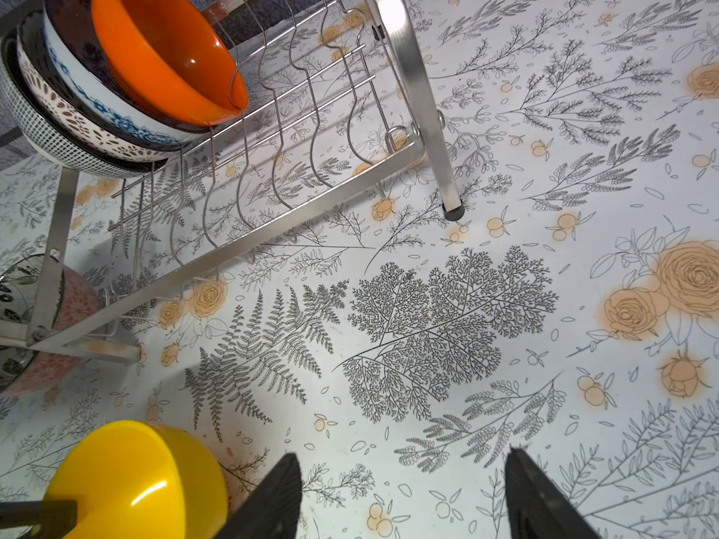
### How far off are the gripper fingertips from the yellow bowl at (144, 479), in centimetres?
The yellow bowl at (144, 479) is 21.9 cm away.

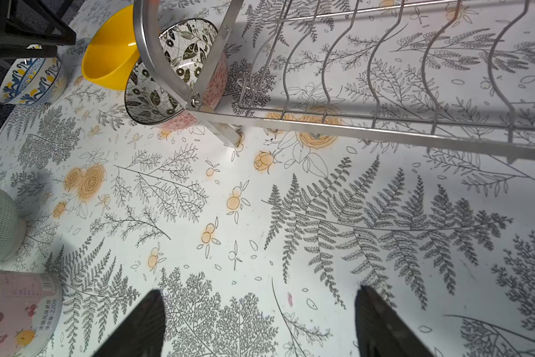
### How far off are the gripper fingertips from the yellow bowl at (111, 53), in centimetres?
The yellow bowl at (111, 53) is 39.8 cm away.

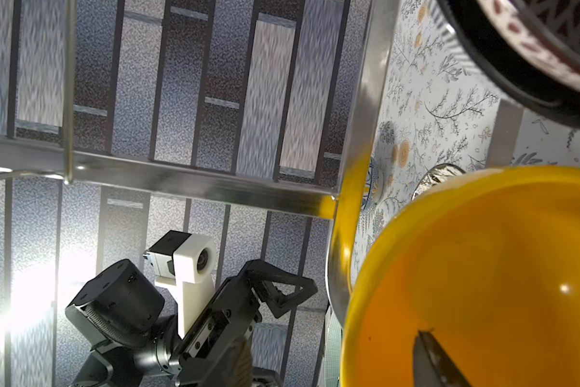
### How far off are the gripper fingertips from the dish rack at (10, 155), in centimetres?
The dish rack at (10, 155) is 16.0 cm away.

